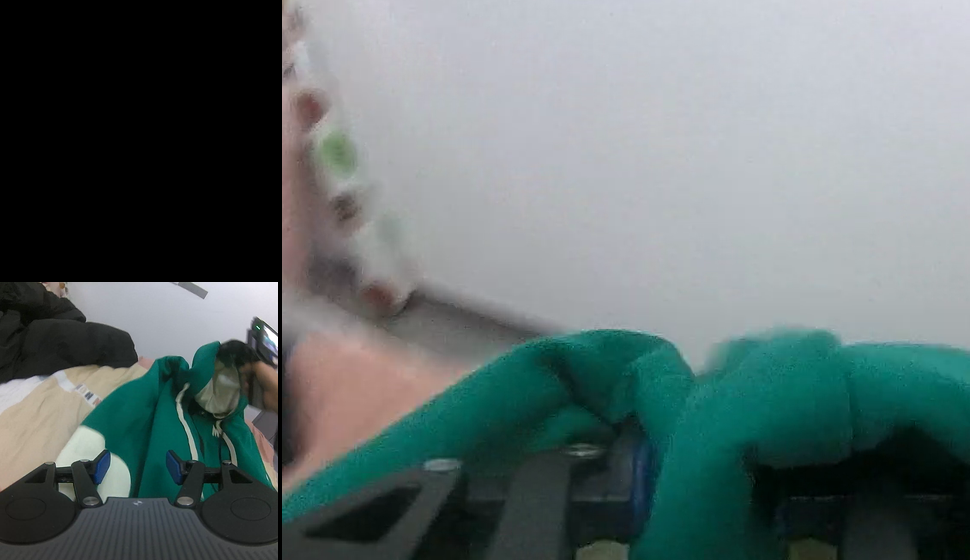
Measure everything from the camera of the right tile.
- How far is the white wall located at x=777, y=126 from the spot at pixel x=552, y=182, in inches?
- 18.5 in
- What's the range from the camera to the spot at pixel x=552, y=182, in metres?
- 1.292 m
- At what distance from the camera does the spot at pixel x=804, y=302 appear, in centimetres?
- 121.6 cm
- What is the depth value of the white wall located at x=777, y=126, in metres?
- 1.098 m
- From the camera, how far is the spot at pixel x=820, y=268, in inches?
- 46.3 in
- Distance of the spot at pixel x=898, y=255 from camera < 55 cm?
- no
